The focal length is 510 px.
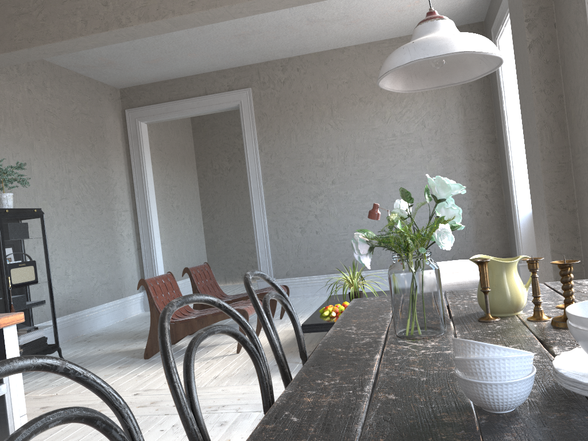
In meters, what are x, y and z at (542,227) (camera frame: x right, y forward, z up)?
(1.63, 3.67, -0.05)

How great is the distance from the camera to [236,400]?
3.14 m

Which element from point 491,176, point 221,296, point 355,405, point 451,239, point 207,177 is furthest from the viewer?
point 207,177

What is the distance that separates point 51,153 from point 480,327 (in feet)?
19.4

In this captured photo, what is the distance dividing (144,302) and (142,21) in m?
4.51

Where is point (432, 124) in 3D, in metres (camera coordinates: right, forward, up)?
(1.51, 6.59, 1.24)

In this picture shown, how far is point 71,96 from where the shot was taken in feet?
21.1

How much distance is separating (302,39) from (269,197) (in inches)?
83.6

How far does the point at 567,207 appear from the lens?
3.47 meters

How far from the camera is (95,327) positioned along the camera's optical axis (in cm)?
634

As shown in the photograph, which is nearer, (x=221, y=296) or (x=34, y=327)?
(x=34, y=327)

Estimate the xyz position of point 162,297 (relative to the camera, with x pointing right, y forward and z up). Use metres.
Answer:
(-1.39, 4.61, -0.70)

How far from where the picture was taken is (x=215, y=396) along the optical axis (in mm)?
3268

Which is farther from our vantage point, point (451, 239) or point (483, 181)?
point (483, 181)

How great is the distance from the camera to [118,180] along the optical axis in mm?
7221

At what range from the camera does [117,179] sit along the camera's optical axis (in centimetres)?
720

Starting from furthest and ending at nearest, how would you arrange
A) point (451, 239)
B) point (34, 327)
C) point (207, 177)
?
point (207, 177)
point (34, 327)
point (451, 239)

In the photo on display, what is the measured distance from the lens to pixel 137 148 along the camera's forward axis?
7.43 m

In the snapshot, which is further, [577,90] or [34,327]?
[34,327]

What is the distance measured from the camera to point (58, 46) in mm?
4337

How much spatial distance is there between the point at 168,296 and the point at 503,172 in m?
4.22

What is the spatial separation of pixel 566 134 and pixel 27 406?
4155mm

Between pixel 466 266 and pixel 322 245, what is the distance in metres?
2.59
